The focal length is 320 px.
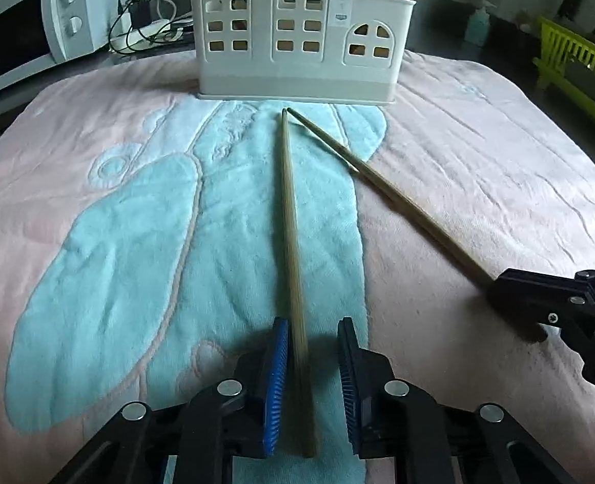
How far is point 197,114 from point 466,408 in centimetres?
27.8

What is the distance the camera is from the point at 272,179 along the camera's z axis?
0.622 ft

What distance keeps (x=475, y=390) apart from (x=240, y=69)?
0.287m

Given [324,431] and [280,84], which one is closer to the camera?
[324,431]

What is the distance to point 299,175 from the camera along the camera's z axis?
0.193 metres

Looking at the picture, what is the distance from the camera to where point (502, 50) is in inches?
26.59

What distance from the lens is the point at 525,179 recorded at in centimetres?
21.0

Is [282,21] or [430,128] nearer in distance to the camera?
[282,21]

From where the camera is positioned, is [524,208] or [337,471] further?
[524,208]

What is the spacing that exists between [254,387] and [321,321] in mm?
59

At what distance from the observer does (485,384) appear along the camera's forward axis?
0.365 feet

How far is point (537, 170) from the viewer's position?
0.223m

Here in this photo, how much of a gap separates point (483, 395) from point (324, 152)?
6.92 inches

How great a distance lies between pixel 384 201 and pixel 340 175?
0.110 feet

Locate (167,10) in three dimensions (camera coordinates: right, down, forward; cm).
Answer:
(-34.0, -58.6, 59.4)

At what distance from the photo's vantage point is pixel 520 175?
0.703 ft

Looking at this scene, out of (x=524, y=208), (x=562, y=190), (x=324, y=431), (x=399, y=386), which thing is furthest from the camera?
(x=562, y=190)

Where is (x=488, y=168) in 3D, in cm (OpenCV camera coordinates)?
(15.2, -6.0, 21.6)

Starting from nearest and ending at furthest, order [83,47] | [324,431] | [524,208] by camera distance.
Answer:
[324,431], [524,208], [83,47]

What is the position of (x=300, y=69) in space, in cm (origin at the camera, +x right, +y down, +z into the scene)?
(0.1, -14.9, 24.6)

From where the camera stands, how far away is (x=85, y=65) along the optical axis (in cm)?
46.6

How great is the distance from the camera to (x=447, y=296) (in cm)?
14.1

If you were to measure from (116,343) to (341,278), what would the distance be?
0.359ft
